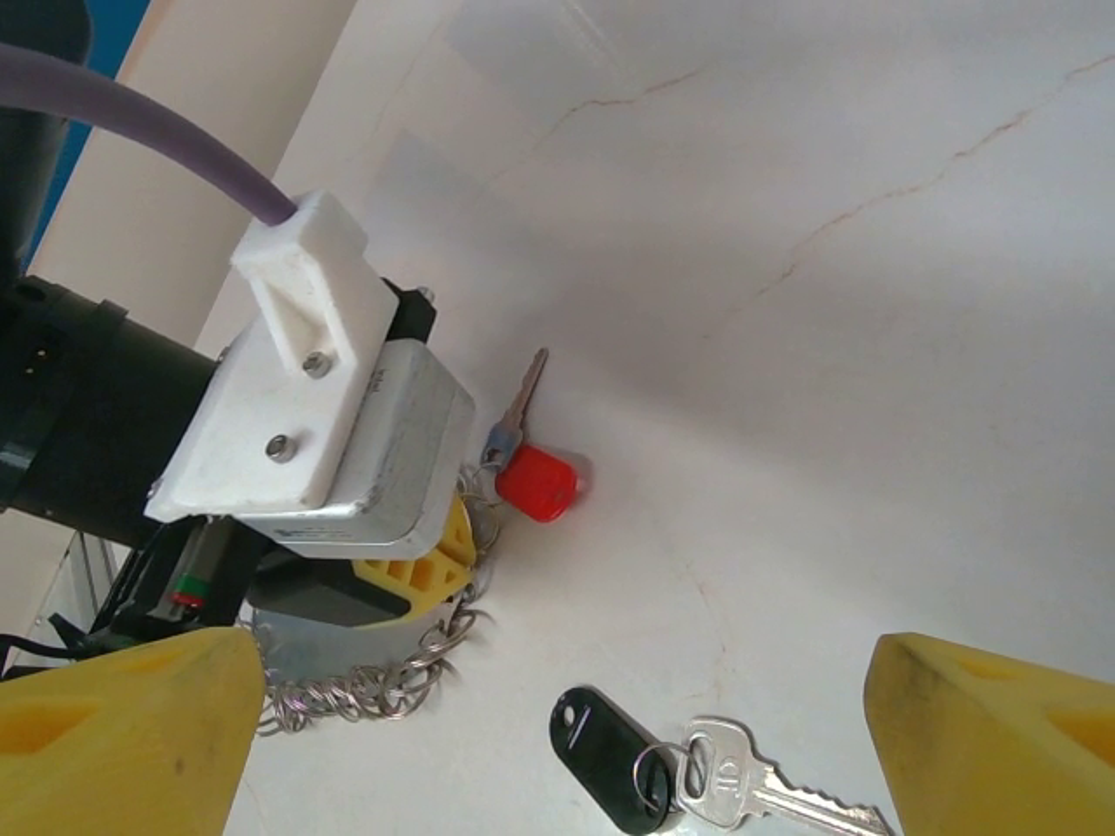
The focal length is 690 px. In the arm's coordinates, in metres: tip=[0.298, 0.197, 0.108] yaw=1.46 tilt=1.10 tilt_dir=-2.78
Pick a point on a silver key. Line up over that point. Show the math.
Silver key: at (762, 793)
Going straight down, the gripper lands at: (840, 699)
Offset right in the image ≈ -0.022 m
Offset up in the image ≈ -0.021 m
Image right, in the arm's axes = (cos(yaw), sin(yaw)) = (cos(1.46), sin(1.46)) = (0.111, 0.994)
Image up, in the arm's axes = (-sin(yaw), cos(yaw)) = (-0.994, 0.111)
Move = offset right × image right + offset up × image up = -0.022 × (0.111, 0.994) + (-0.021) × (-0.994, 0.111) = (0.018, -0.024) m
Target = tip + move = (0.298, 0.197) + (0.018, -0.024) = (0.316, 0.173) m
Distance to move = √(0.018² + (-0.024)²) = 0.030 m
Already lined up (within 0.02 m)? 0.030 ≥ 0.02, so no
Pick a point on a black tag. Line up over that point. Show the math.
Black tag: at (610, 761)
Going straight down, the gripper lands at: (840, 699)
Offset right in the image ≈ -0.066 m
Offset up in the image ≈ -0.014 m
Image right, in the arm's axes = (cos(yaw), sin(yaw)) = (cos(1.46), sin(1.46)) = (0.111, 0.994)
Image up, in the arm's axes = (-sin(yaw), cos(yaw)) = (-0.994, 0.111)
Move = offset right × image right + offset up × image up = -0.066 × (0.111, 0.994) + (-0.014) × (-0.994, 0.111) = (0.007, -0.067) m
Target = tip + move = (0.298, 0.197) + (0.007, -0.067) = (0.305, 0.130) m
Distance to move = √(0.007² + (-0.067)²) = 0.067 m
Already lined up (within 0.02 m)? 0.067 ≥ 0.02, so no
